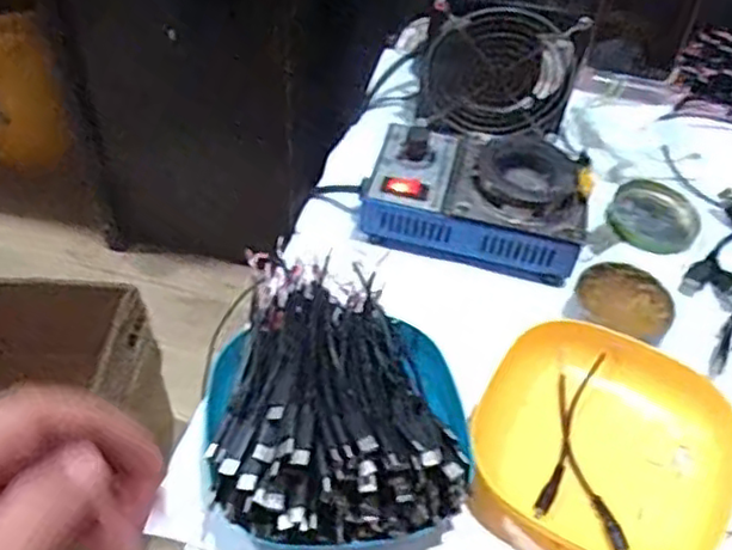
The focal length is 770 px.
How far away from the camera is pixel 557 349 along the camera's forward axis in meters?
0.471

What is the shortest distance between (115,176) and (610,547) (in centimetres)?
97.4

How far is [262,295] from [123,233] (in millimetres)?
847

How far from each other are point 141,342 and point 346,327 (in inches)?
18.66

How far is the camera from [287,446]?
352mm

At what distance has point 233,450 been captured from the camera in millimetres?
371

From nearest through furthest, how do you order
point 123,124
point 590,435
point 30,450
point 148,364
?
point 30,450, point 590,435, point 148,364, point 123,124

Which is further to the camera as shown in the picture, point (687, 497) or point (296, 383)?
point (687, 497)

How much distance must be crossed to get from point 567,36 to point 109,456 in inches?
17.74

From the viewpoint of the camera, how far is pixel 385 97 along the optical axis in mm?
657

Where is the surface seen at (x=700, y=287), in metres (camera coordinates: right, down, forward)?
(0.233, 0.009, 0.536)

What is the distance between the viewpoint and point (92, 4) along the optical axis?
3.066 ft

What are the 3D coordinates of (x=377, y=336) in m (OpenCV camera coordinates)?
(0.007, 0.034, 0.430)

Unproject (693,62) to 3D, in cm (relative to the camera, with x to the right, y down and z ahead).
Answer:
(29.2, -18.9, 68.8)

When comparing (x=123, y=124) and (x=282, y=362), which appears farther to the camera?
(x=123, y=124)

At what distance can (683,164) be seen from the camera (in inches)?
24.76

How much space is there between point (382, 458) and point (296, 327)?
96mm

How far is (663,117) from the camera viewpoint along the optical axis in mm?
649

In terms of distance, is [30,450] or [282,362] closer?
[30,450]

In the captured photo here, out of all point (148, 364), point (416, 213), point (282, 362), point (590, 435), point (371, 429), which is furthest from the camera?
point (148, 364)

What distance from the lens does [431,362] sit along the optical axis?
1.446 feet

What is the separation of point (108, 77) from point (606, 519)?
34.98 inches

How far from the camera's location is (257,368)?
0.409m
